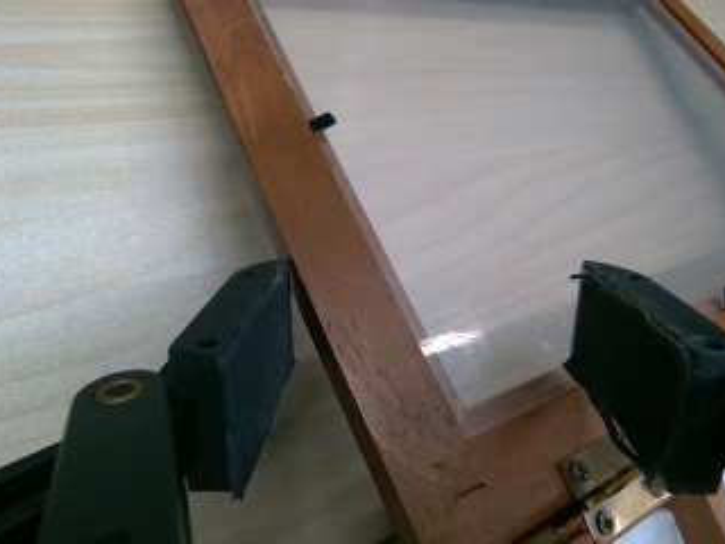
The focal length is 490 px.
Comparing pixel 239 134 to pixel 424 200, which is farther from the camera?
pixel 424 200

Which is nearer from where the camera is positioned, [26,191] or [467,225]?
[26,191]

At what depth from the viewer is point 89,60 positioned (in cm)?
14.0

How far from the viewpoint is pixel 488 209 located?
174 millimetres

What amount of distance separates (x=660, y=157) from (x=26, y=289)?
0.831 feet

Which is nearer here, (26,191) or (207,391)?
(207,391)

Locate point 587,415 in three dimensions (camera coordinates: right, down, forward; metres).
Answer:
(0.042, 0.027, 0.089)

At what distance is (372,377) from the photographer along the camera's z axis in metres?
0.091

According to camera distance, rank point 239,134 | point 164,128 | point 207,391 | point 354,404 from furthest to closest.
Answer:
point 164,128 > point 239,134 > point 354,404 > point 207,391

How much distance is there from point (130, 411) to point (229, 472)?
0.017 m

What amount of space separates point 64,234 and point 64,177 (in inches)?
0.61

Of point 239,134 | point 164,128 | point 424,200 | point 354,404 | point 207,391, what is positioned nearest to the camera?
point 207,391

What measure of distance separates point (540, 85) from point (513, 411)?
0.550 feet

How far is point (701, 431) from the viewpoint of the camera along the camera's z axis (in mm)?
64

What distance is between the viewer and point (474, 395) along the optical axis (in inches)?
5.67

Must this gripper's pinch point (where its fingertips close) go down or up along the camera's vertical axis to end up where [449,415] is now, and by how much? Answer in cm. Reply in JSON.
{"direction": "down", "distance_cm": 1.9}

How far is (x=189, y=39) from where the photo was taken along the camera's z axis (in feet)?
0.507

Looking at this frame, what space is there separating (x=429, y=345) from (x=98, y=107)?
4.44 inches

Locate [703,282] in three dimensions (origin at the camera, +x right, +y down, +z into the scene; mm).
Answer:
(149, 4, 204)

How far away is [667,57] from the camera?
10.51 inches

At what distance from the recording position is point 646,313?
2.85 inches

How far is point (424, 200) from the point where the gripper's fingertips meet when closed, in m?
0.061

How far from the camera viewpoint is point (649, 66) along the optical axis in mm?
255

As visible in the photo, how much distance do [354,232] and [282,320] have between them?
29 mm

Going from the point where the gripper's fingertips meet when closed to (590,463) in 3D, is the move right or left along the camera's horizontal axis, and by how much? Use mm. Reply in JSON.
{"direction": "right", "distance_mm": 28}

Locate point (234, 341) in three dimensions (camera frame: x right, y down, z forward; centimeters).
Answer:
(-1.8, 1.0, 7.0)

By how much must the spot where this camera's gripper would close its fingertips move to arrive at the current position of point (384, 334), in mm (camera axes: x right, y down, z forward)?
(-13, 5, -16)
